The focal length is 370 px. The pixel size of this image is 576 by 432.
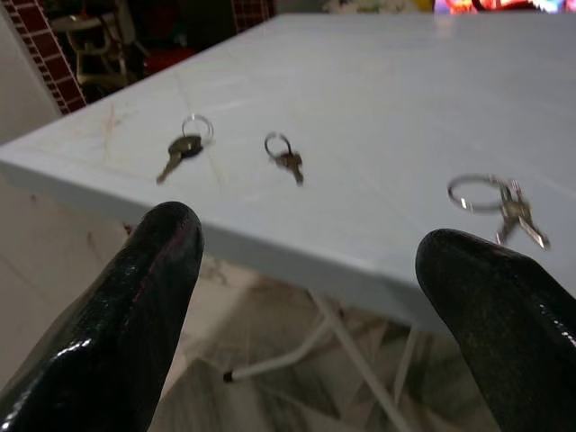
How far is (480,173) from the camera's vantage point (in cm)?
29.6

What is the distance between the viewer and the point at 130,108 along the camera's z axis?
1.782 ft

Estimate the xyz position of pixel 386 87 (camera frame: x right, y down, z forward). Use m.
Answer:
(0.129, -0.168, 0.481)

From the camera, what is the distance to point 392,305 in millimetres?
237

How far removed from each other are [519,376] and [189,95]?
1.836 ft

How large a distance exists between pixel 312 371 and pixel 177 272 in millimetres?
943

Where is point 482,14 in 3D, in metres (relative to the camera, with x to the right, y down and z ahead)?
(0.456, -0.472, 0.855)

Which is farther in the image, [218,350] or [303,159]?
[218,350]

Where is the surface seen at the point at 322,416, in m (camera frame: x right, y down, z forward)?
(0.080, 0.466, 0.856)

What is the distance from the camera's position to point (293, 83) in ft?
1.769

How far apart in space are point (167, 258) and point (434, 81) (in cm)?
49.2

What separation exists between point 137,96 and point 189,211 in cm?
56.5

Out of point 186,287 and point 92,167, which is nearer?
point 186,287

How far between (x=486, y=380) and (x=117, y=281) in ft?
0.250

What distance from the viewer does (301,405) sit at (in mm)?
880

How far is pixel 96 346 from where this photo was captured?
0.056m

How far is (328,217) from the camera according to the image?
0.278 m

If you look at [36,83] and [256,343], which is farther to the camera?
[256,343]

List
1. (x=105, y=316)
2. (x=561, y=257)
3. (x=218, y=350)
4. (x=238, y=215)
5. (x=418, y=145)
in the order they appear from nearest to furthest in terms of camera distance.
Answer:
(x=105, y=316) < (x=561, y=257) < (x=238, y=215) < (x=418, y=145) < (x=218, y=350)

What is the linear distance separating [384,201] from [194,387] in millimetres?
861

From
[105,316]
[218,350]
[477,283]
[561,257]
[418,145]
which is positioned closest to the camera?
[105,316]

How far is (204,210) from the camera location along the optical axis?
306 millimetres

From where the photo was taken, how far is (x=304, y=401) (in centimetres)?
88.5
